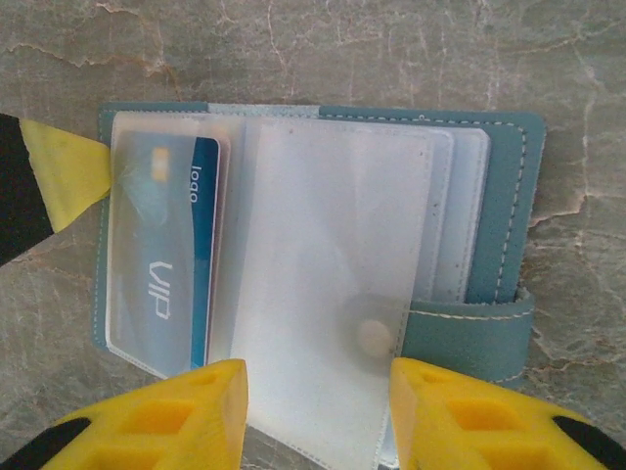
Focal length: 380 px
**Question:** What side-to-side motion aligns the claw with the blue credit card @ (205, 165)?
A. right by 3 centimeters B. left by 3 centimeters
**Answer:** B.

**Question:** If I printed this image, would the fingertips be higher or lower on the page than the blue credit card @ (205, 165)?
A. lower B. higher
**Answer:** A.

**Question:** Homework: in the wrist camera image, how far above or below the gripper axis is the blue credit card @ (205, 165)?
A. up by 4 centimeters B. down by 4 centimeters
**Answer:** A.

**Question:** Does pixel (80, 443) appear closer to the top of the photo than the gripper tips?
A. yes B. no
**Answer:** B.

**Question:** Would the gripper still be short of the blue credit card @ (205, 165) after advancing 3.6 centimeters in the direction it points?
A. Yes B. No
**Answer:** A.

